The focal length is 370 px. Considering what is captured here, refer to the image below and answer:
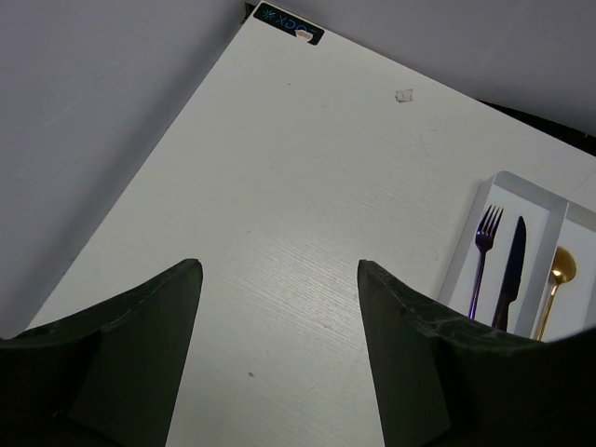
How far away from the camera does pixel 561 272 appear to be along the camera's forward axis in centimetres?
46.4

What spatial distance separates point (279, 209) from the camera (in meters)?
0.477

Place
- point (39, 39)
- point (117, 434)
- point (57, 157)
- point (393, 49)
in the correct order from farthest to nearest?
1. point (393, 49)
2. point (57, 157)
3. point (39, 39)
4. point (117, 434)

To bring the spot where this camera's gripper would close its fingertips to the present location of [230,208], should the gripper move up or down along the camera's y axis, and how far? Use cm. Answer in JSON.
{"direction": "up", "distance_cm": 4.1}

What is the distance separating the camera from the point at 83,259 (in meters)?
0.440

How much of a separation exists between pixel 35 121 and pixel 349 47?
1.426ft

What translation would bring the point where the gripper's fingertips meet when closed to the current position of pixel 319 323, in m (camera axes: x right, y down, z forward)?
(0.040, 0.099, 0.289)

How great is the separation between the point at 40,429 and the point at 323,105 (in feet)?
1.700

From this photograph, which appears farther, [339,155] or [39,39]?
[339,155]

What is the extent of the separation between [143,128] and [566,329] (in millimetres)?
605

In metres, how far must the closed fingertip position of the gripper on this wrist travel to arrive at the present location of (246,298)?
0.304

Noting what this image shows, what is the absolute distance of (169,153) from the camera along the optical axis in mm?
489

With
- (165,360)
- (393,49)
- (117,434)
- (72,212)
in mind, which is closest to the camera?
(117,434)

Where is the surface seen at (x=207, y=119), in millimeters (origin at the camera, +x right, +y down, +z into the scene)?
(-117, -149, 507)

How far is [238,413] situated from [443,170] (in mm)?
409

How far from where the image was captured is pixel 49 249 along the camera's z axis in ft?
1.412

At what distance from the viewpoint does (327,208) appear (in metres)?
0.482

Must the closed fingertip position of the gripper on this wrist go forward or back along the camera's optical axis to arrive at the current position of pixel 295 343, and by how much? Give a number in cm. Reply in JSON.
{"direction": "forward", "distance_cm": 28.1}

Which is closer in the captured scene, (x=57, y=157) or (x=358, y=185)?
(x=57, y=157)

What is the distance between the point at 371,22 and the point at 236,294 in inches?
16.79

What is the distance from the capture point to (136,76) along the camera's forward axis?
0.441 meters

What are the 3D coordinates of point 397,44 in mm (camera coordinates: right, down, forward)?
(157, -271, 537)

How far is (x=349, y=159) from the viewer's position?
1.657 ft

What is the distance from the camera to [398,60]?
22.10 inches

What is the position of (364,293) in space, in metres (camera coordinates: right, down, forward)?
(0.028, 0.025, 0.138)

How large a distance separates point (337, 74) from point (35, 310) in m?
0.506

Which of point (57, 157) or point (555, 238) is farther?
point (555, 238)
